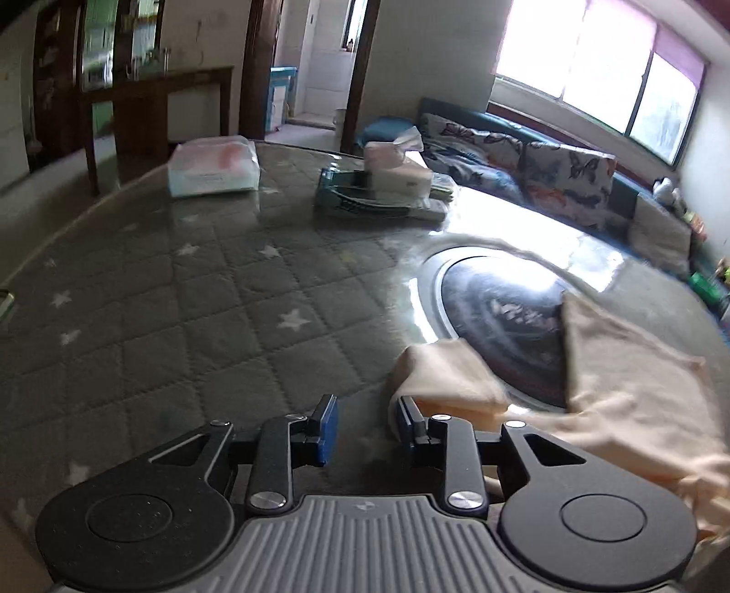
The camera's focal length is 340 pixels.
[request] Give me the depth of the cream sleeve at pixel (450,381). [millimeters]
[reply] I'd say 185 mm.
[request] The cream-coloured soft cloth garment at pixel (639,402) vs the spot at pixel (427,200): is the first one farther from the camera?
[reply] No
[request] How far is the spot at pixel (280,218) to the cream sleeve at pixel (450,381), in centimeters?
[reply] approx 28.4 cm
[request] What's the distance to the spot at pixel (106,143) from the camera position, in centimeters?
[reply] Depth: 228.8 cm.
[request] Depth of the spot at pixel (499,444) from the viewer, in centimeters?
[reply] 9.1 cm from the camera.
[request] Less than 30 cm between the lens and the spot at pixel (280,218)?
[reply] No
